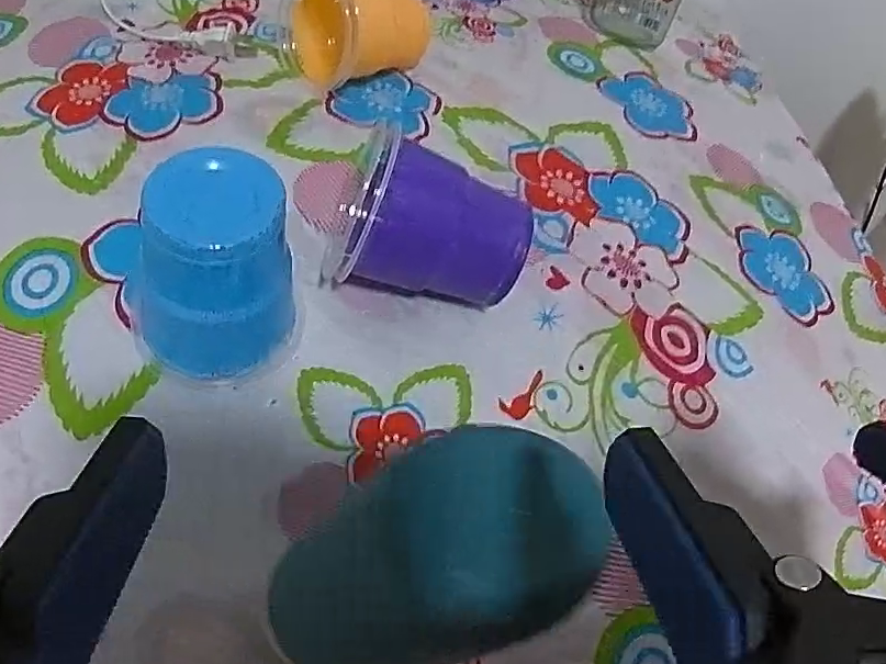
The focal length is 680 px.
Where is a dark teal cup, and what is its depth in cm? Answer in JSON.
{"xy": [440, 552], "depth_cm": 13.1}
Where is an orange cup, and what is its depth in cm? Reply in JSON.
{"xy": [363, 27], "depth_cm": 38.9}
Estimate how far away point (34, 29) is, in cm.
43.3
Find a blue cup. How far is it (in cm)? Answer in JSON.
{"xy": [215, 267], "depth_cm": 23.1}
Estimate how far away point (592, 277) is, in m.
0.357
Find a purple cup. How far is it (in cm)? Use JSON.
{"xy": [435, 228], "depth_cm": 28.4}
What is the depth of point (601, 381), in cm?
31.0
